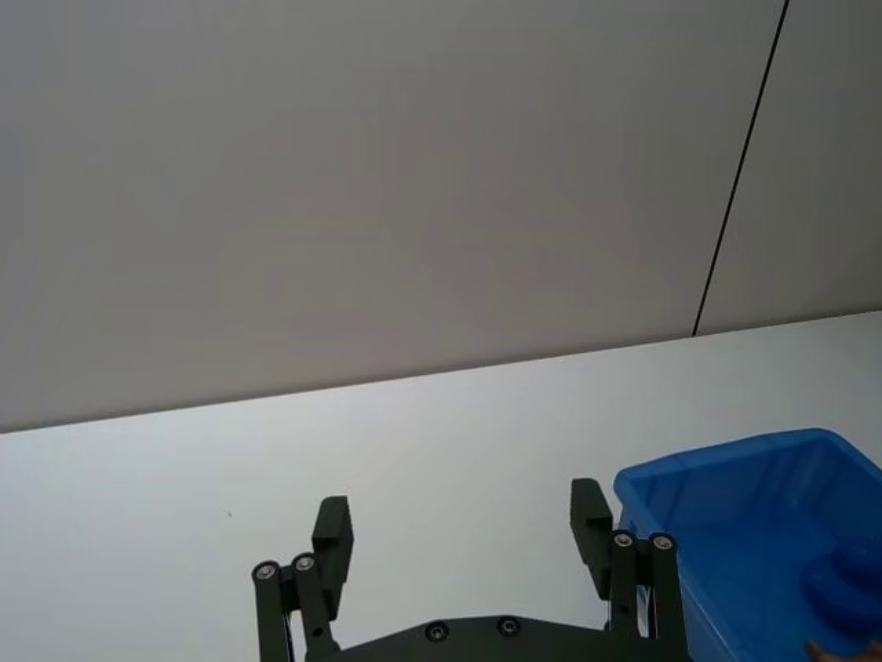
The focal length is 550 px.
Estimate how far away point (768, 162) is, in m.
0.532
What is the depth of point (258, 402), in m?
0.502
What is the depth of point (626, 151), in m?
0.490
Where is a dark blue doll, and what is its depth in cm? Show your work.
Pixel: (844, 585)
Edges: (841, 541), (841, 633)
Span in pixels = 633 - 541 = 92 px
Physical span ≈ 5.3 cm
Depth = focal length · physical span / span in pixels = 550 · 5.3 / 92 = 31.7 cm
